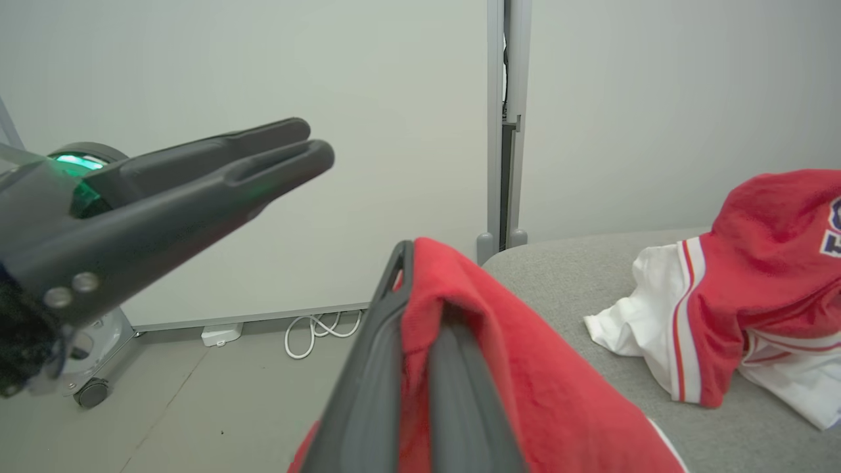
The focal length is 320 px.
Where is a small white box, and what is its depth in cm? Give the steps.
Position in the image: (217, 334)
Endpoints: (202, 337), (240, 333)
Span in the image = sqrt((240 - 202)^2 + (337 - 333)^2) = 38 px
Physical span ≈ 9.7 cm
Distance from the camera = focal length * physical span / span in the image = 320 * 9.7 / 38 = 81.7 cm
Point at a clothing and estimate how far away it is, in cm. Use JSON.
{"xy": [731, 307], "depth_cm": 20.1}
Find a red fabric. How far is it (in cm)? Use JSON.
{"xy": [766, 291], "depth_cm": 19.9}
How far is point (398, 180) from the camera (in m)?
0.695
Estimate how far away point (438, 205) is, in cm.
72.8
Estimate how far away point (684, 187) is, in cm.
73.2
